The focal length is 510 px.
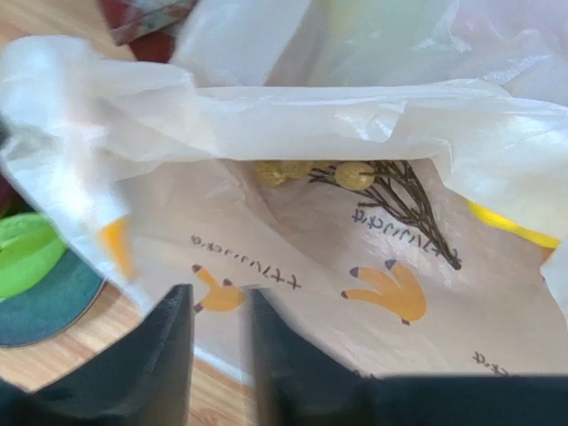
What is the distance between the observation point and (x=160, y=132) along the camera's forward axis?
8.29 inches

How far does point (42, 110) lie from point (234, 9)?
0.117 metres

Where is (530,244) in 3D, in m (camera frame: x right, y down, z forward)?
(0.173, 0.023, 0.379)

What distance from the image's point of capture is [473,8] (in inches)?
13.66

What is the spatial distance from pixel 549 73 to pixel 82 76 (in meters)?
0.286

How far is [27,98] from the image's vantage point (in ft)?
0.665

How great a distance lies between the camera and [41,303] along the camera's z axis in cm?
38.3

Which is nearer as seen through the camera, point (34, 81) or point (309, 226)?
point (34, 81)

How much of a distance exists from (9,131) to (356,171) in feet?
0.784

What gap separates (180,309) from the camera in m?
0.124

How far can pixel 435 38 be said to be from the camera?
0.339m

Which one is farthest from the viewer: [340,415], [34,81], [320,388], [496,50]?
[496,50]

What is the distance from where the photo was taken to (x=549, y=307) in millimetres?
379

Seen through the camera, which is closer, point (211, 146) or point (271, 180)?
point (211, 146)

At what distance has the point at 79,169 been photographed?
0.656ft

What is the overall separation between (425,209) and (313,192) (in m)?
0.081

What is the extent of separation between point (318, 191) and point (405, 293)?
99mm

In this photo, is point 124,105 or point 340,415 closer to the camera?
point 340,415

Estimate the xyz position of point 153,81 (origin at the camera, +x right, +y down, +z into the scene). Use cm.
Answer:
(-5.3, -5.3, 20.2)

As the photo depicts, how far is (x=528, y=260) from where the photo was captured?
1.248 ft

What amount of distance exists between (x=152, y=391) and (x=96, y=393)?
0.037 feet

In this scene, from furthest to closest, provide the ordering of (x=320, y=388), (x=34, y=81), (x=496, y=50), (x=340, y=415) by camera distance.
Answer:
1. (x=496, y=50)
2. (x=34, y=81)
3. (x=320, y=388)
4. (x=340, y=415)

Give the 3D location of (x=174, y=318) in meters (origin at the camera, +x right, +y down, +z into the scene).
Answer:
(-0.026, 0.025, 0.115)
